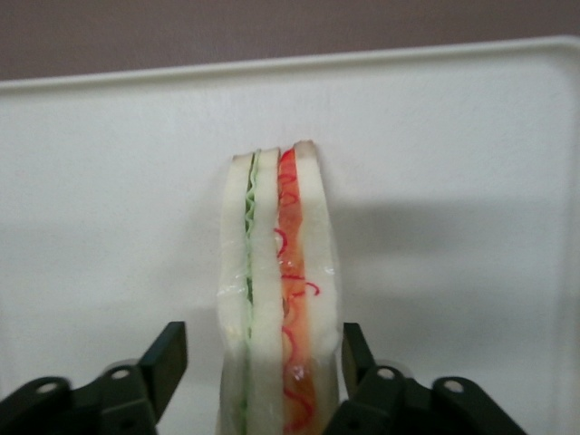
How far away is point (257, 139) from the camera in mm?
196

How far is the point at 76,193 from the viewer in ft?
0.674

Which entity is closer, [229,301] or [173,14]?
[229,301]

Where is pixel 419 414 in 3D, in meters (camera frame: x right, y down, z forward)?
(0.036, 0.055, 0.100)

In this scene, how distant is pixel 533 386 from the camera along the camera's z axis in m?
0.216

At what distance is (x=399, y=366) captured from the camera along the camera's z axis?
212mm

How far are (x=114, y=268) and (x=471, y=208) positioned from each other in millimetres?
213

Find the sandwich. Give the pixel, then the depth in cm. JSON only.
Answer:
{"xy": [276, 290], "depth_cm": 14.4}

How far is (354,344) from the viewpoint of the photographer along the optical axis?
0.428ft

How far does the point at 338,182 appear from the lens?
0.651 feet

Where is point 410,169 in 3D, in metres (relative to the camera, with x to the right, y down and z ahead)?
(0.066, -0.029, 0.196)

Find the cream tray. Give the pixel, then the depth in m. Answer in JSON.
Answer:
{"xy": [453, 181], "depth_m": 0.196}

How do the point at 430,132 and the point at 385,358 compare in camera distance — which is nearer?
the point at 430,132

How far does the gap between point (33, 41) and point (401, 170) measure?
0.707ft

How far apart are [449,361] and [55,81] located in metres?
0.283

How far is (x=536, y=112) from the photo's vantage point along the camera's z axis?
18.7 cm

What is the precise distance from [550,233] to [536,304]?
0.043 m

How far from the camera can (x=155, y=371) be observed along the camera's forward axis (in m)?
0.119
